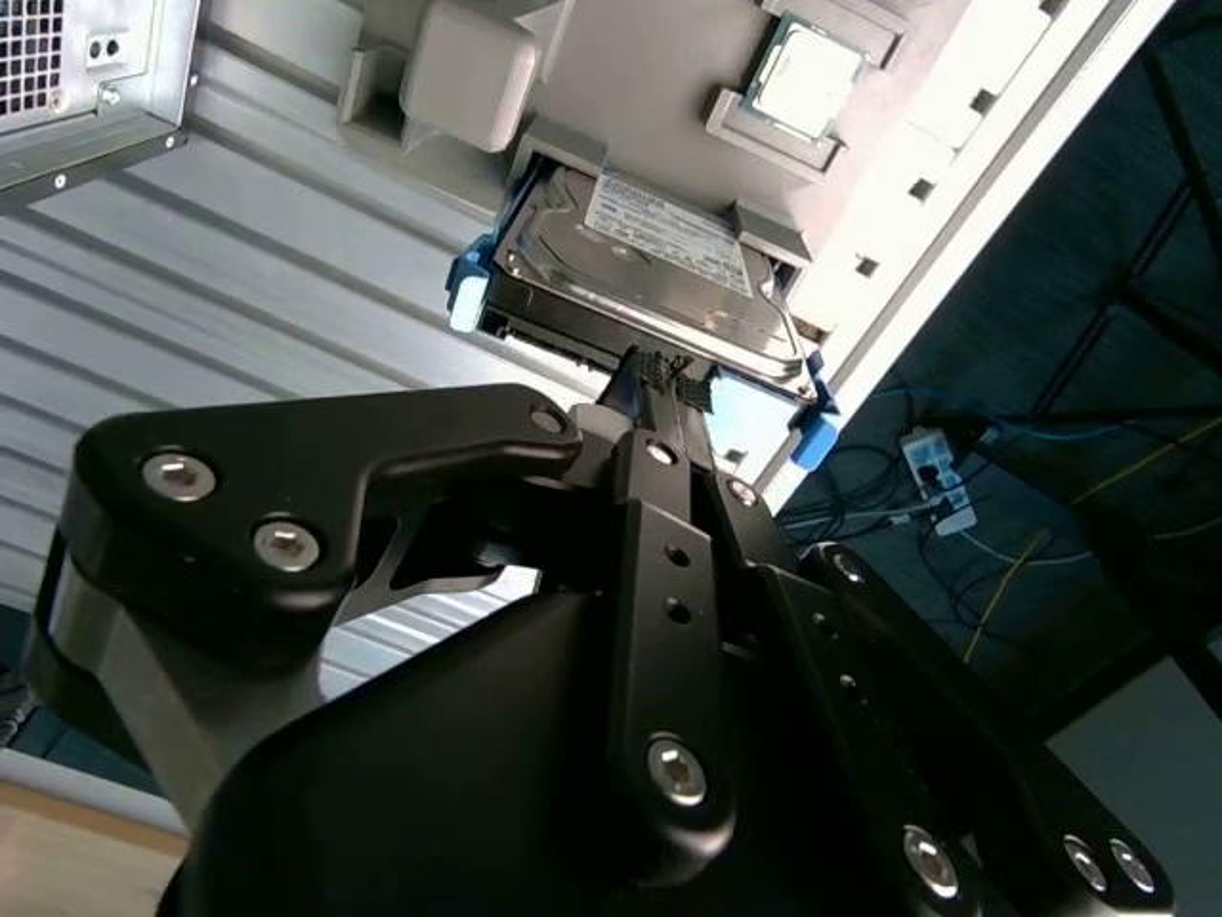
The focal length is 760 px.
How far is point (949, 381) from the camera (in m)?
1.225
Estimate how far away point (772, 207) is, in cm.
32.8
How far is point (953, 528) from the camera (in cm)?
135.5
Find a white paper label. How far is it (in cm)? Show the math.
Pixel: (673, 234)
Opposite edges: (592, 198), (746, 266)
Size in the image = sqrt((746 - 592)^2 + (266 - 198)^2) = 168 px
Physical size ≈ 6.1 cm
Depth = focal length * physical size / size in the image = 760 * 6.1 / 168 = 27.6 cm
